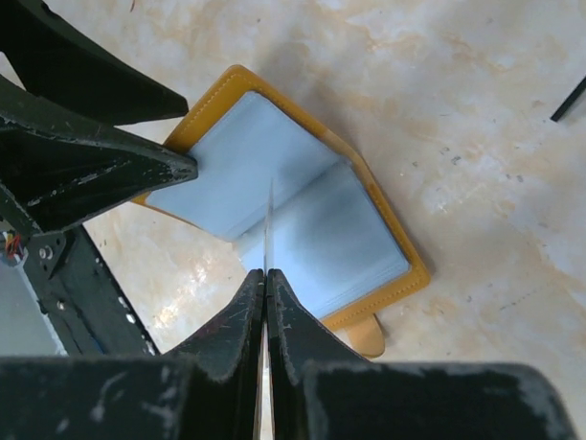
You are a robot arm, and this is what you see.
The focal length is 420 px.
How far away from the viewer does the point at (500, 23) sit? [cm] 18.2 cm, roughly.
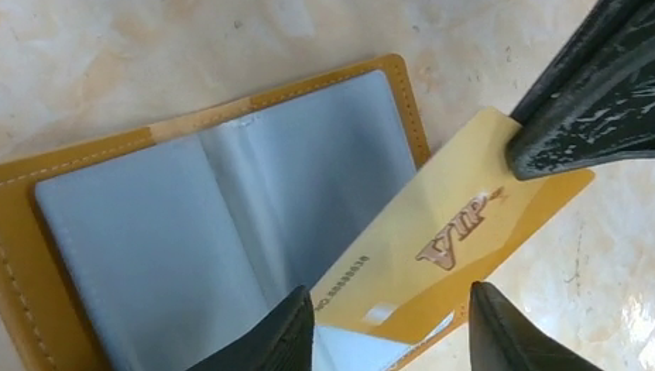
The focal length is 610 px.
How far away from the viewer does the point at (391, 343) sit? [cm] 19.5 cm, roughly.
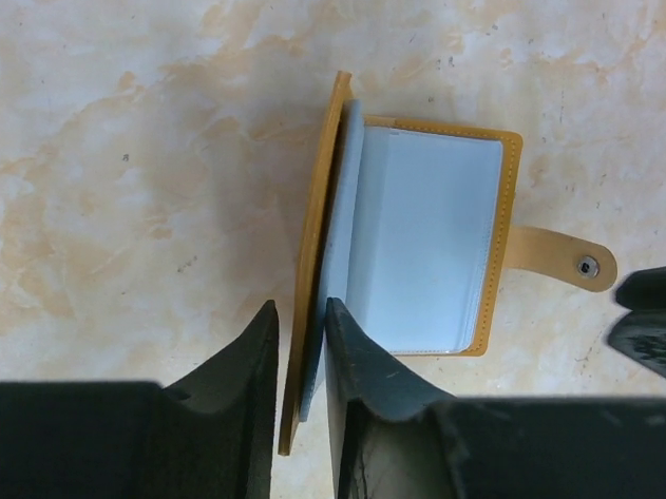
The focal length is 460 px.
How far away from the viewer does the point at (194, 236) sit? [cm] 17.1 cm, roughly.
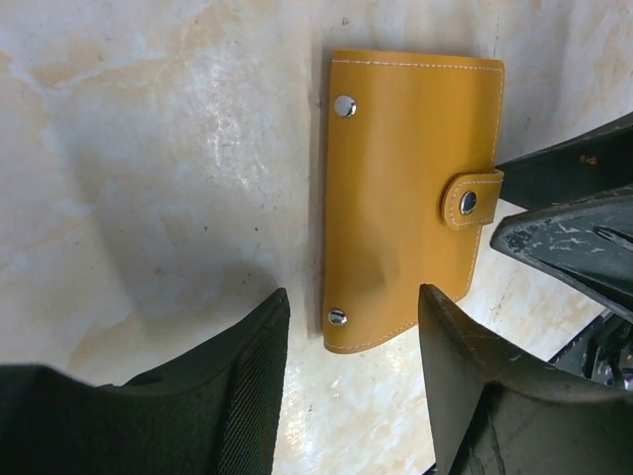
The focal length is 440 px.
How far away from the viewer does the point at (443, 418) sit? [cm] 10.1 cm, roughly.
